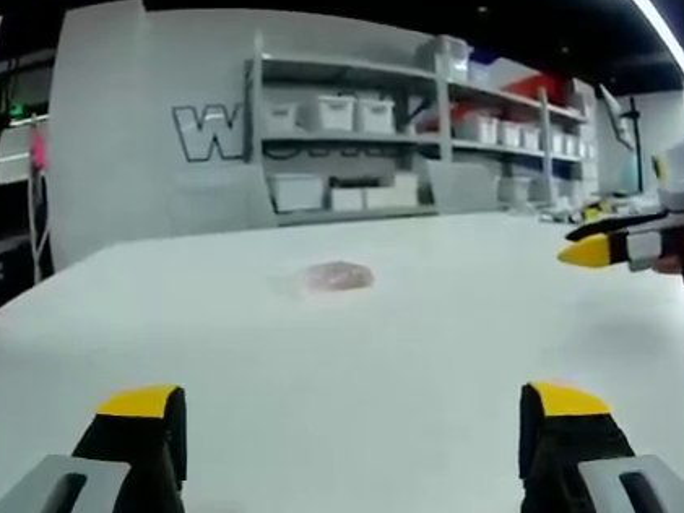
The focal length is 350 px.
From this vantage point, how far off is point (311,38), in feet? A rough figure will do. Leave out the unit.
9
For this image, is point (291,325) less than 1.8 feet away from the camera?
yep
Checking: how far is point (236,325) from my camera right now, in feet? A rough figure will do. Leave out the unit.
1
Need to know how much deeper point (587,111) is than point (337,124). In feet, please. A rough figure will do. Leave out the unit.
5
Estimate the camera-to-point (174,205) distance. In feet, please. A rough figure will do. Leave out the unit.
4
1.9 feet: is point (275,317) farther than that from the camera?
nope
